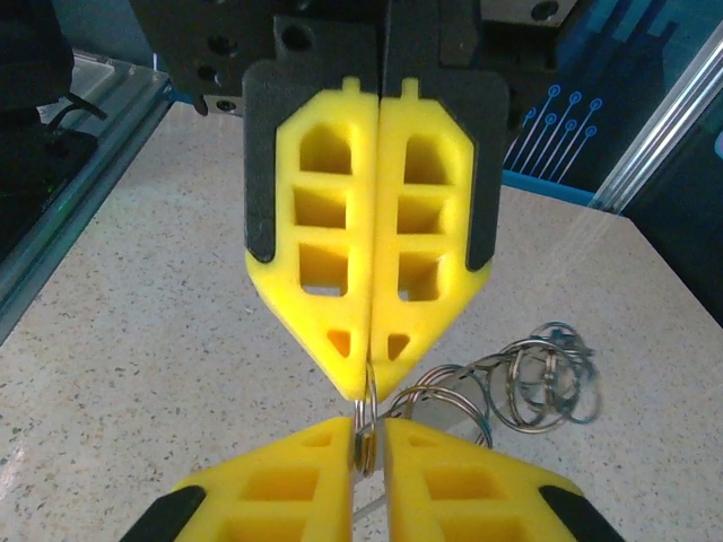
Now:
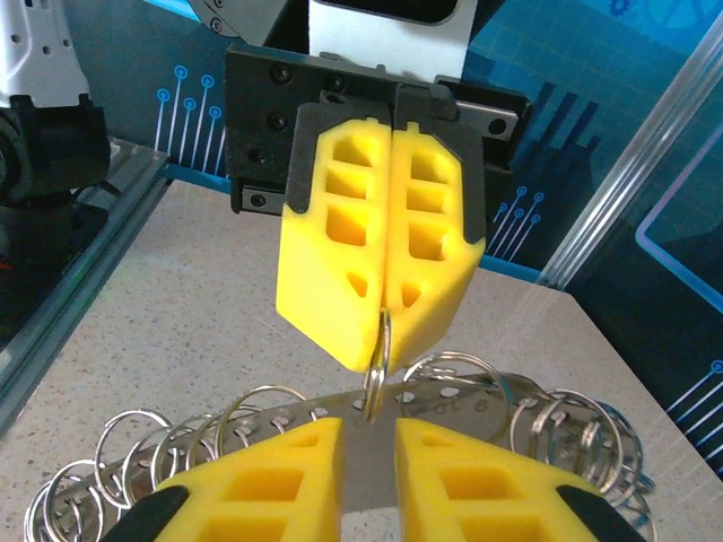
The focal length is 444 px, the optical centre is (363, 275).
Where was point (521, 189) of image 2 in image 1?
[574, 95]
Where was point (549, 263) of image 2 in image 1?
[605, 183]
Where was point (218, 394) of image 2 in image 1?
[217, 338]
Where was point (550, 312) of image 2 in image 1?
[605, 238]
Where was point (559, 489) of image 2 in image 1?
on the gripper
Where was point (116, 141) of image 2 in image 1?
[110, 61]
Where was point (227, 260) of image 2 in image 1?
[232, 188]
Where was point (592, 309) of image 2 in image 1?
[654, 235]
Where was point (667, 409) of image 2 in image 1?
out of view
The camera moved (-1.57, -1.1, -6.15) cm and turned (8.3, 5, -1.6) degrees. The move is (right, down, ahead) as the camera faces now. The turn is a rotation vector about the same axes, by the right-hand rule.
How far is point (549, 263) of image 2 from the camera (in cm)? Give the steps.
In image 1: (605, 183)
Lens distortion: small
With the camera's turn undone = (605, 183) rotated by (-8.3, -5, 1.6) degrees = (555, 257)
Shift in x = 555 - 549 = 6 px, too small to triangulate
Depth by eye: about 87.3 cm
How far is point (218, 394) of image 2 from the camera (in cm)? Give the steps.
In image 1: (217, 338)
Lens distortion: small
With the camera's turn undone = (217, 338) rotated by (-8.3, -5, 1.6) degrees = (164, 404)
Shift in x = 164 - 218 = -54 px
Pixels from centre = 164 - 363 = -199 px
Depth = (focal length * move right - pixels from centre * move ahead) / shift = (444 * (-1.57) - (-199) * (-6.15)) / (-54) = (-697.08 - 1223.85) / (-54) = -1920.93 / (-54) = 35.6 cm
